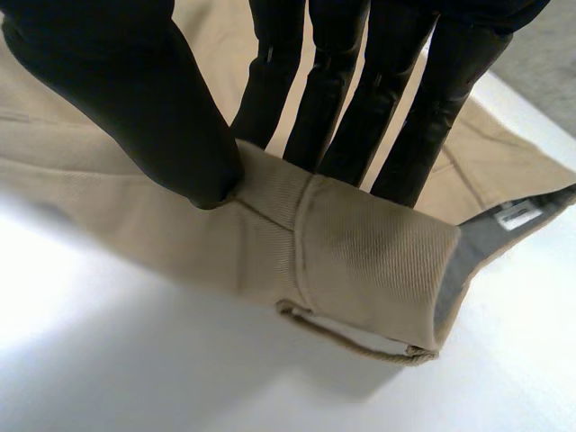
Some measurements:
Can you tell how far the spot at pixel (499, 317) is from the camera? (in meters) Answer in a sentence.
The estimated depth of the spot at pixel (499, 317) from the camera is 0.216 meters.
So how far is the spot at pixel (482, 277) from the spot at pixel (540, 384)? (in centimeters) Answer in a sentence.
The Euclidean distance from the spot at pixel (482, 277) to the spot at pixel (540, 384) measures 6.6 centimeters.
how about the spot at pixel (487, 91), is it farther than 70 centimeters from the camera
no
